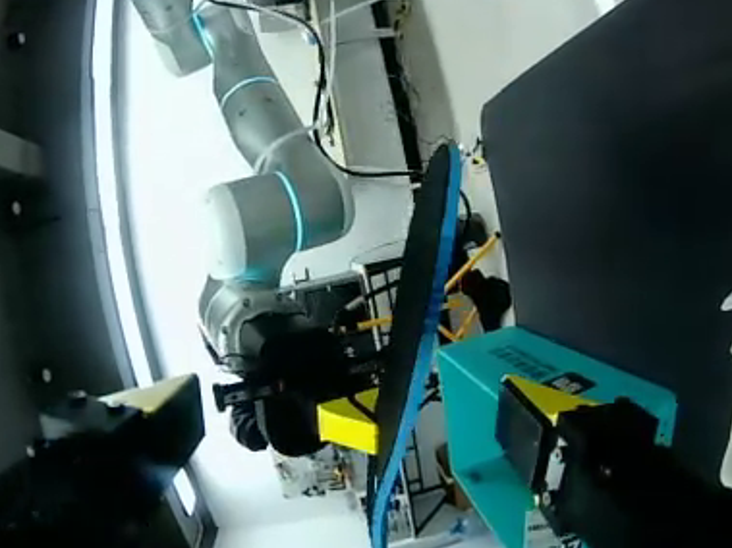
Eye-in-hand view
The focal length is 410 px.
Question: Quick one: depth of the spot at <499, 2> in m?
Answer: 1.54m or so.

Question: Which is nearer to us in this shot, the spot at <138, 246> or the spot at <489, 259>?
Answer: Pretty sure it's the spot at <489, 259>.

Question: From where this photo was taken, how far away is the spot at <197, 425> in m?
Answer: I'd say 0.11m.

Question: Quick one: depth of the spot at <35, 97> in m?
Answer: It's roughly 2.30m from the lens.

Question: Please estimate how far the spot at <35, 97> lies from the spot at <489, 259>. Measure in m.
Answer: Roughly 3.74m in a straight line.

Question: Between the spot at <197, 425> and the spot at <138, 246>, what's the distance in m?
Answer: Estimated: 3.26m.

